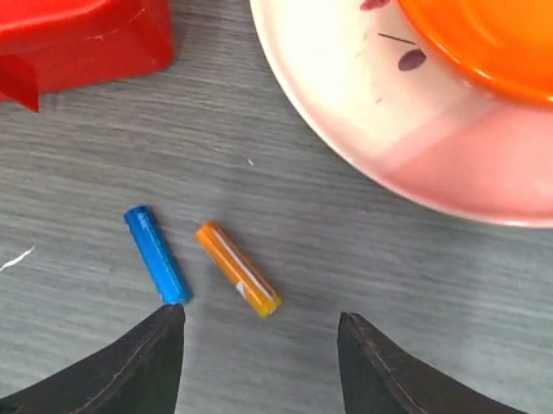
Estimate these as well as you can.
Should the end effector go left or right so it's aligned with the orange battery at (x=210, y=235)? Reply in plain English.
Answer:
Left, judging by the image.
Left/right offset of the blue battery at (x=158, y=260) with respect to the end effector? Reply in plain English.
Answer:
About 4.0 cm to the left, I think.
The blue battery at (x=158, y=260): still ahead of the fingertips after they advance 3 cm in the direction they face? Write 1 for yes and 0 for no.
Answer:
1
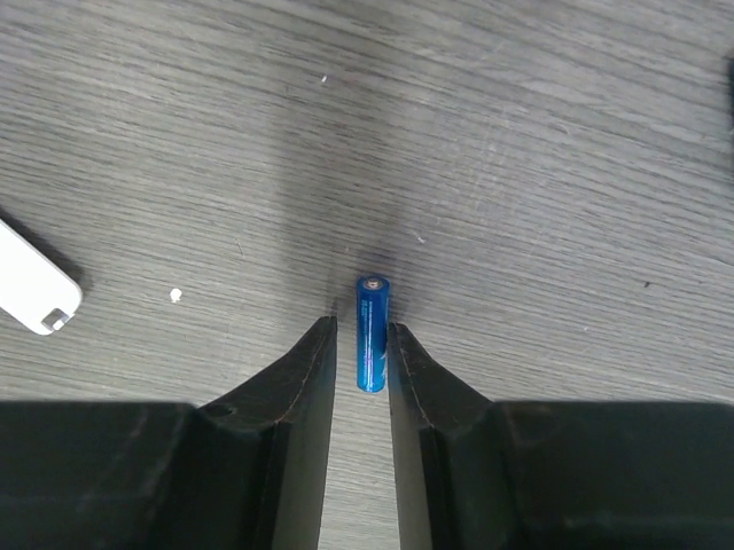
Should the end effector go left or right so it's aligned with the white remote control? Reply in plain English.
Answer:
Left, judging by the image.
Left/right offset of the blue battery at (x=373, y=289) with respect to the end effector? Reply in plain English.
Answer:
About 0.4 cm to the right, I think.
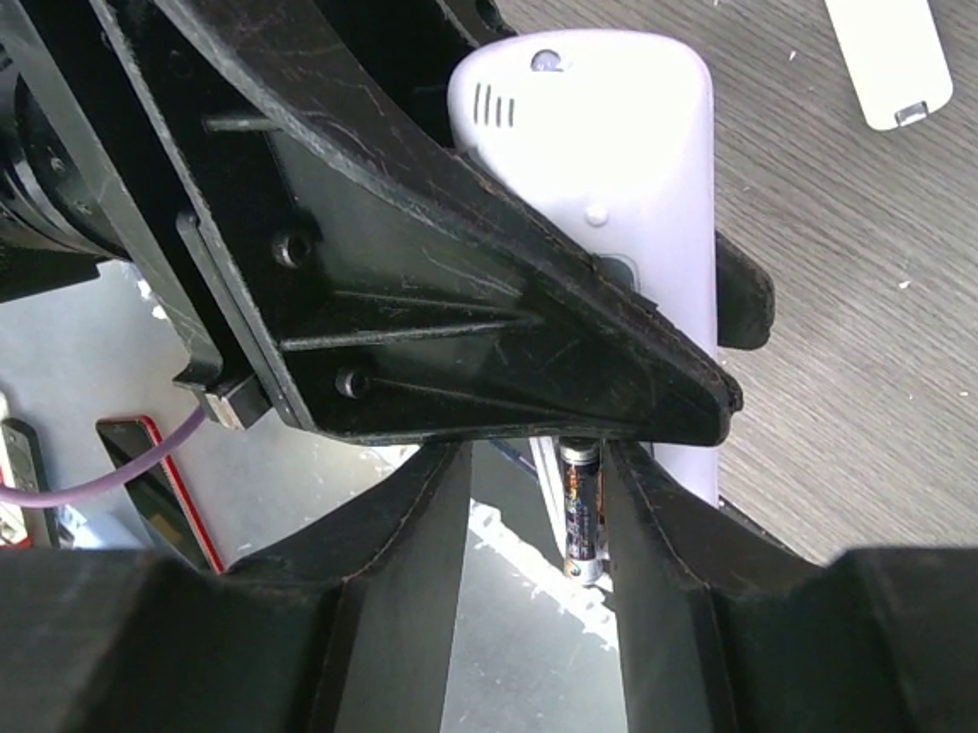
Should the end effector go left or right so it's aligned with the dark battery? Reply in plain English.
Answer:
Right, judging by the image.
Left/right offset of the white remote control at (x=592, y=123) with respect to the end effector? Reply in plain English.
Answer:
About 0.9 cm to the right, I think.
